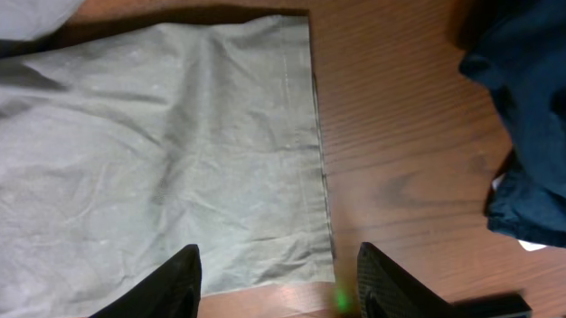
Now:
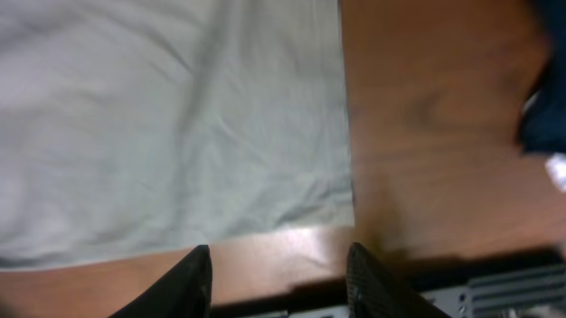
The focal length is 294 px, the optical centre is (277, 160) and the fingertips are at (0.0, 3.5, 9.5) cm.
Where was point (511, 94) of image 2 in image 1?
[478, 178]
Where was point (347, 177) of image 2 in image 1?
[327, 238]
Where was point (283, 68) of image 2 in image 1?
[257, 142]
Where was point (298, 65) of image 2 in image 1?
[273, 139]
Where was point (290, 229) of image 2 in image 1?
[272, 285]
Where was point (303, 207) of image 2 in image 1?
[284, 265]
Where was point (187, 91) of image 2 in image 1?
[160, 167]
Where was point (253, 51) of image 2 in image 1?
[225, 128]
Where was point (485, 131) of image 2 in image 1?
[454, 208]
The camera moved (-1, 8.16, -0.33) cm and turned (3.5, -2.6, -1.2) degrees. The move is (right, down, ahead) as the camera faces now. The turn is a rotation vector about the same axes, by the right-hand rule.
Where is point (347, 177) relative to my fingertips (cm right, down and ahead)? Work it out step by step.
Same point in image 1: (327, 238)
Lens distortion: small
Without the rotation = (327, 238) rotated by (-3.5, 2.6, 1.2) degrees = (340, 260)
Parallax in y = 260 - 177 = 83 px
Pixels from centre = 260 - 160 = 100 px
Depth = (focal length · move down - pixels from centre · move ahead) / parallax = (294 · 8.16 - 100 · (-0.33)) / 83 = (2399.04 - (-33)) / 83 = 2432.04 / 83 = 29.3 cm
Right of the camera = (x - centre x) · depth / focal length = (347 - 277) · 29.3 / 294 = 7.0 cm
Down from the camera = (y - centre y) · depth / focal length = (177 - 160) · 29.3 / 294 = 1.7 cm
Offset = (right, down, depth) - fingertips = (7.0, 1.7, 29.3) - (0.0, 3.5, 9.5) = (7.0, -1.8, 19.8) cm
Is that point where the fingertips would close? no
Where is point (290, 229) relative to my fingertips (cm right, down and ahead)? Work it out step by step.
Same point in image 1: (272, 285)
Lens distortion: small
Without the rotation = (272, 285) rotated by (-3.5, 2.6, 1.2) degrees = (283, 307)
Parallax in y = 307 - 229 = 78 px
Pixels from centre = 307 - 160 = 147 px
Depth = (focal length · move down - pixels from centre · move ahead) / parallax = (294 · 8.16 - 147 · (-0.33)) / 78 = (2399.04 - (-48.51)) / 78 = 2447.55 / 78 = 31.4 cm
Right of the camera = (x - centre x) · depth / focal length = (290 - 277) · 31.4 / 294 = 1.4 cm
Down from the camera = (y - centre y) · depth / focal length = (229 - 160) · 31.4 / 294 = 7.4 cm
Offset = (right, down, depth) - fingertips = (1.4, 7.4, 31.4) - (0.0, 3.5, 9.5) = (1.4, 3.9, 21.9) cm
Is that point where the fingertips would close? no
